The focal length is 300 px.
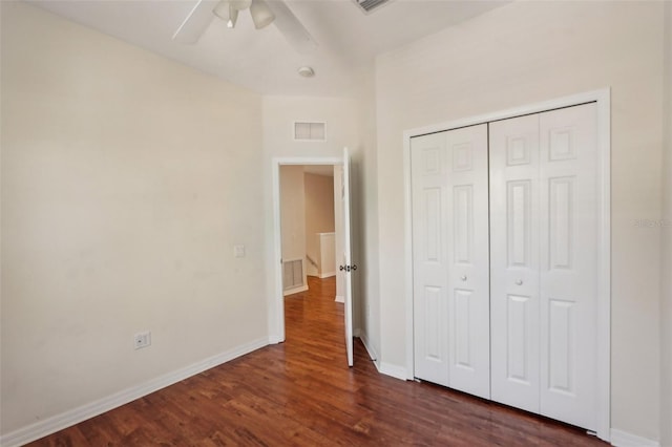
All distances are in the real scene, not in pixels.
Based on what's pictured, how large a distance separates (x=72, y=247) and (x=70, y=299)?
1.19 feet

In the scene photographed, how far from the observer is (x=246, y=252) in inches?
126

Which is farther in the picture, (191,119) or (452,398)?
(191,119)

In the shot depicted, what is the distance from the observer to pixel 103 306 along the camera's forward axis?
88.0 inches

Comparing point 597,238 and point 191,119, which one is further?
point 191,119

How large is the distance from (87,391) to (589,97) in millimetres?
3823

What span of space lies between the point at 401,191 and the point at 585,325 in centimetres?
149

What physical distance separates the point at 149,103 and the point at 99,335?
6.08 feet

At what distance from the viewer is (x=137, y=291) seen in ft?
7.91

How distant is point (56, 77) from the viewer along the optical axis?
2029 mm

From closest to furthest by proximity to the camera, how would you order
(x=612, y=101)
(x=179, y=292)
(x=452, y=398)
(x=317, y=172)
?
(x=612, y=101), (x=452, y=398), (x=179, y=292), (x=317, y=172)

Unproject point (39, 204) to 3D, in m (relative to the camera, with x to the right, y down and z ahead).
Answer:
(-1.93, -0.13, 1.96)

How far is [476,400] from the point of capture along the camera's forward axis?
222 centimetres

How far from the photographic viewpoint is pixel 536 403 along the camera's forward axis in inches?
79.1

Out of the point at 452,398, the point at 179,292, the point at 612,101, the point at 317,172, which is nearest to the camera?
the point at 612,101

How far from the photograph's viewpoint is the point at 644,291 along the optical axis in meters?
1.68

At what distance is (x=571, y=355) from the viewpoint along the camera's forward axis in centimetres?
189

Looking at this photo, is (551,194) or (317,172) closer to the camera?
(551,194)

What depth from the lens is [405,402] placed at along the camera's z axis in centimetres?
221

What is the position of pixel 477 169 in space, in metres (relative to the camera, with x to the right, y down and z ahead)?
(1.03, -0.39, 2.19)

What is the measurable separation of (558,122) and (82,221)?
10.7 feet

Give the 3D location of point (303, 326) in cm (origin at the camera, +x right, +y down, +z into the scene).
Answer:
(-41, 132, 384)

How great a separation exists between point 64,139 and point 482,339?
3267 mm
